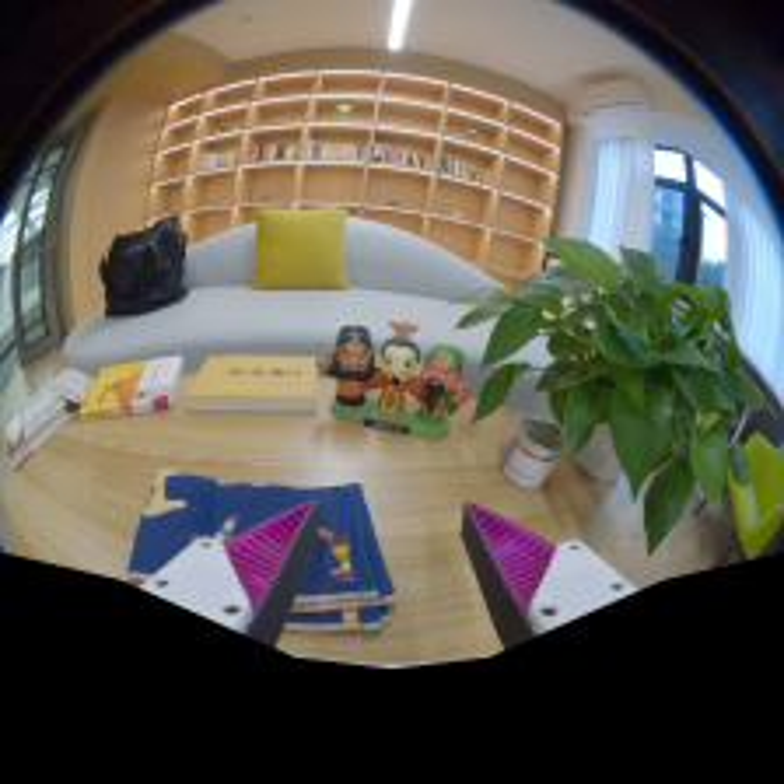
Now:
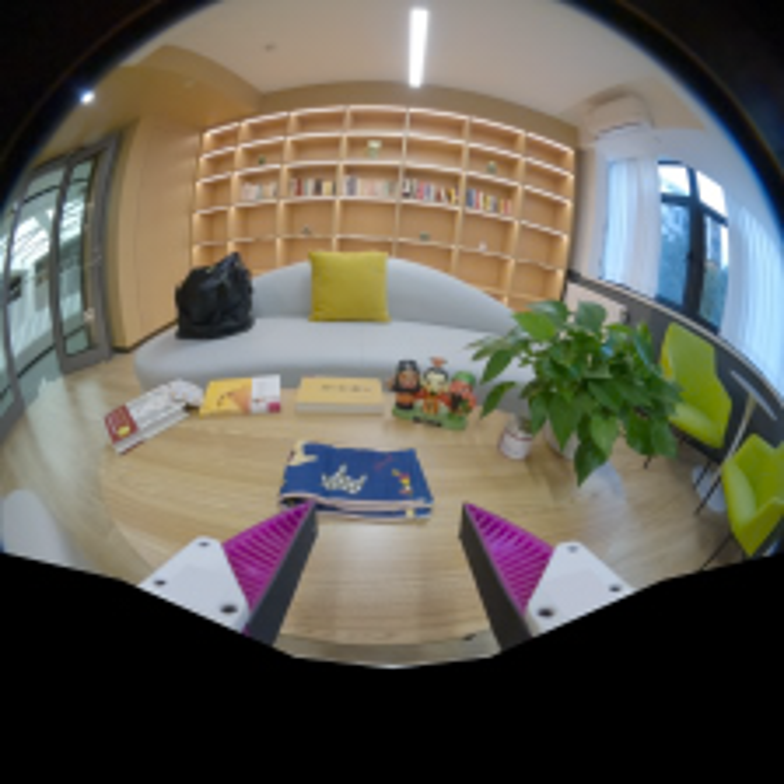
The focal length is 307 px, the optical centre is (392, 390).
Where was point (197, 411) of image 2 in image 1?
[78, 411]
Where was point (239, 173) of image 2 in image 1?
[199, 141]
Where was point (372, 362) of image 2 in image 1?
[318, 336]
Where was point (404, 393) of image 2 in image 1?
[348, 380]
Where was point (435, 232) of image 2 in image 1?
[405, 199]
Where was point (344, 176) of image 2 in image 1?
[309, 141]
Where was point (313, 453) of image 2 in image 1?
[179, 495]
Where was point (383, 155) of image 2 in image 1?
[352, 118]
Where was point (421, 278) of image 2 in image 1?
[387, 239]
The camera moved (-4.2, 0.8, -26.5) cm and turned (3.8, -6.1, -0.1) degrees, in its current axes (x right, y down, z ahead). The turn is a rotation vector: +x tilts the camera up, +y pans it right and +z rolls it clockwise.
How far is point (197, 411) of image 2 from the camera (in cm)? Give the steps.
Match in image 1: (78, 411)
Lens distortion: too large to triangulate
Depth by eye ≈ 62.3 cm
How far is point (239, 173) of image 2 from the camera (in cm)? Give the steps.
Match in image 1: (199, 141)
Lens distortion: too large to triangulate
Depth by eye ≈ 208.5 cm
